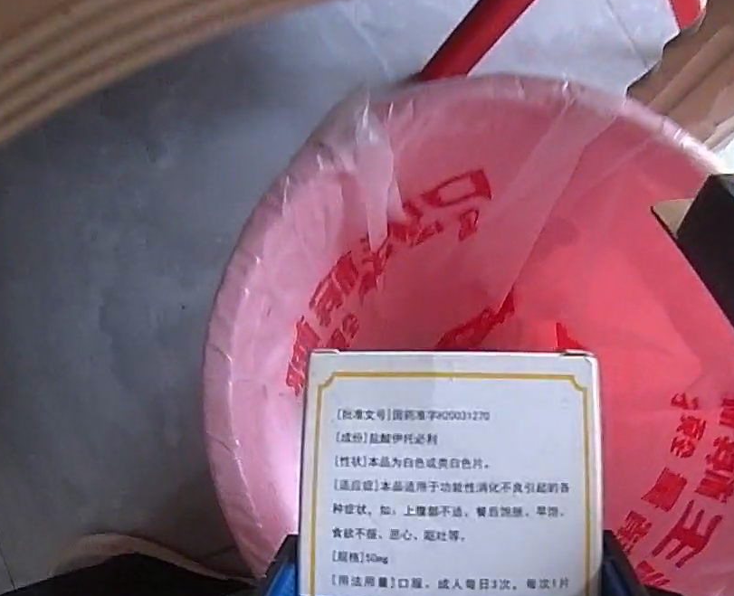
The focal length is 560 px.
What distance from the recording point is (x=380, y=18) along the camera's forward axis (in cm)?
54.2

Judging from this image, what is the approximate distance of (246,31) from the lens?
1.762 ft

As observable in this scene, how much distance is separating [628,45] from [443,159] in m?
0.459

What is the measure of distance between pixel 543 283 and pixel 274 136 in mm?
289

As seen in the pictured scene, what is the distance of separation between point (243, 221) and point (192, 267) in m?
0.060

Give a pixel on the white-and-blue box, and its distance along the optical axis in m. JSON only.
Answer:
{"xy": [447, 514], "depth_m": 0.099}

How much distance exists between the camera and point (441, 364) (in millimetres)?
110

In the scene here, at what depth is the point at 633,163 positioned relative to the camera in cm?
22.7

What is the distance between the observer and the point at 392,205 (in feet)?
0.834

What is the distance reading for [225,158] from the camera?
50.2cm

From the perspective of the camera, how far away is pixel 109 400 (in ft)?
1.484

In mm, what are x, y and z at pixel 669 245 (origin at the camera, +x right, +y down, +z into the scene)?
(149, -32, 251)

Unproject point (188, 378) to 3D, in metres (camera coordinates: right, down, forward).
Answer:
(-0.154, 0.063, 0.457)

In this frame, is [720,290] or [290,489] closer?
[720,290]

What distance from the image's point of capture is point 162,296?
47.3cm

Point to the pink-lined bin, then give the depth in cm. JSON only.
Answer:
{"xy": [362, 261], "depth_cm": 28.2}

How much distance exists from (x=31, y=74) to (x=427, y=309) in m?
0.310

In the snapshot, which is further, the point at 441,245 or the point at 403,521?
the point at 441,245
